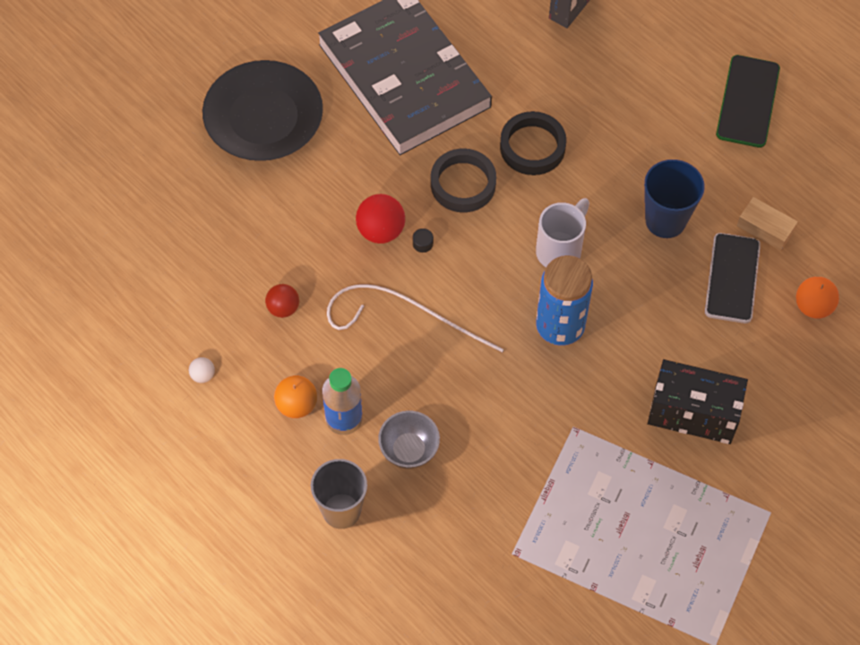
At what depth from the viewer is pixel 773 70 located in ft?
9.060

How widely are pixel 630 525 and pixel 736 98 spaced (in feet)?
2.386

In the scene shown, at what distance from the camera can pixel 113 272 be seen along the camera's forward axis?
2.600 meters

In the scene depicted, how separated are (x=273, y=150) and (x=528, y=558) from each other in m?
0.746

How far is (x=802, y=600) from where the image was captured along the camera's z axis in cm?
237.8

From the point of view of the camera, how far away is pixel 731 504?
2.440 m

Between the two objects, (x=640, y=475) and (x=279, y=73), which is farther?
(x=279, y=73)

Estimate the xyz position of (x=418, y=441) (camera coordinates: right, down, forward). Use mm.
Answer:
(-16, 166, 2476)

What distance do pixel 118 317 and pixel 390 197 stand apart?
1.415ft

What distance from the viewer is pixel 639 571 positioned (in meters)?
2.395

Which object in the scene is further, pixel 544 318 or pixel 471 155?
pixel 471 155

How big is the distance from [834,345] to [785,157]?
0.323 meters

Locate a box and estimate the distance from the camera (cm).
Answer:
[697,401], 242.6 cm

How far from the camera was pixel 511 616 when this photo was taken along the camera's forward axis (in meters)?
2.365

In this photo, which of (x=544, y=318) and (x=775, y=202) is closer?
(x=544, y=318)

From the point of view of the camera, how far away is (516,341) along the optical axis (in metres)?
2.553

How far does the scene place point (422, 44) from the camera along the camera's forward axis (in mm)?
2751

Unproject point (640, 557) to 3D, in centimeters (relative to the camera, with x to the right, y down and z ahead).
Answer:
(28.7, 32.0, 240.4)
